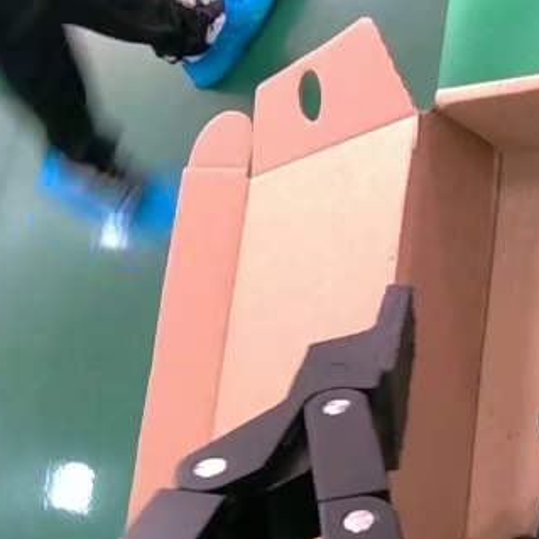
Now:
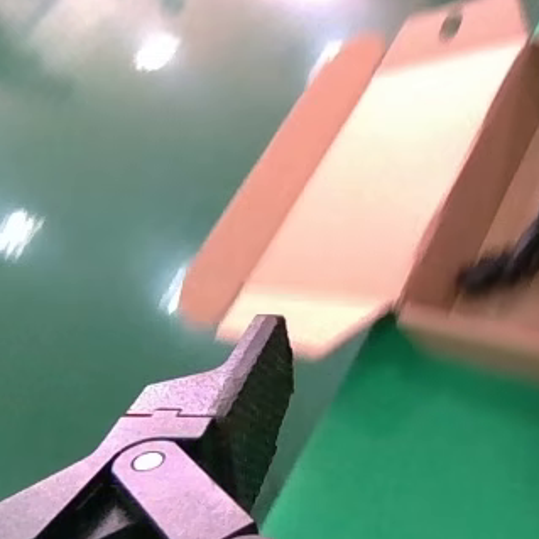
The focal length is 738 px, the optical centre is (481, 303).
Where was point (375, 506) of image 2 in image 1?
out of view
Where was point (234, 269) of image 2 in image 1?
out of view
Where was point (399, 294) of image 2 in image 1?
out of view
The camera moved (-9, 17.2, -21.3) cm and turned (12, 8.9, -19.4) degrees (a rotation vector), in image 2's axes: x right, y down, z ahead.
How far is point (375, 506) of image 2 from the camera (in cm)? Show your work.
Match in image 1: out of view, so can't triangulate
Depth ≈ 43.4 cm
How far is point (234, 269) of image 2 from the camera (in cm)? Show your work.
Match in image 1: out of view, so can't triangulate
Depth ≈ 55.0 cm
